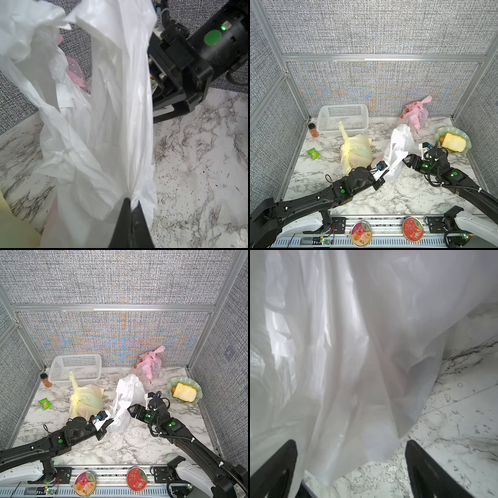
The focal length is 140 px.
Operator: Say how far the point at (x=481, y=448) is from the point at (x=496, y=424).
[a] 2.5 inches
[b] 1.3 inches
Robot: [b]
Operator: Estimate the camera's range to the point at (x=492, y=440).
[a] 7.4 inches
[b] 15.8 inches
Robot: [a]
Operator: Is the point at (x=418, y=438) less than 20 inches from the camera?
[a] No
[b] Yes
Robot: [b]
